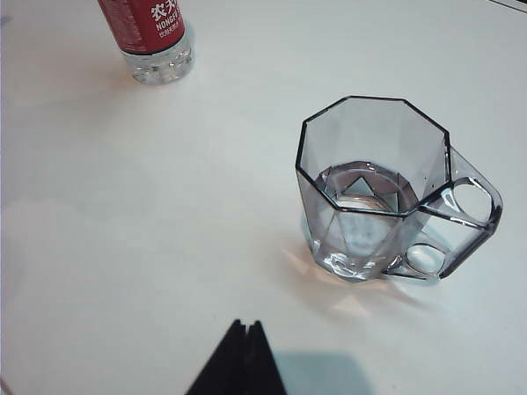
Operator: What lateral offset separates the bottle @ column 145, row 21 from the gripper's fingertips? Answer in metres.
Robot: 0.115 metres to the left.
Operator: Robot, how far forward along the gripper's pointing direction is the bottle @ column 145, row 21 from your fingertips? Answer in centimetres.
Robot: 29.2 centimetres forward.
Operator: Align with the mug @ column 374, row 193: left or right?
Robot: The answer is right.
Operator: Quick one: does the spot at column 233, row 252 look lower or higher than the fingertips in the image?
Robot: In the image, the spot at column 233, row 252 appears higher than the fingertips.
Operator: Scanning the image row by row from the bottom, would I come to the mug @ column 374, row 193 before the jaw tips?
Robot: No.
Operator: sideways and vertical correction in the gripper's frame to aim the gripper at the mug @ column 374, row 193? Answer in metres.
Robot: You'd move 0.069 metres to the right and 0.077 metres down.
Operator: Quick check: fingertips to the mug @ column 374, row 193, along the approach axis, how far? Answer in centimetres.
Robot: 18.2 centimetres along the approach axis.
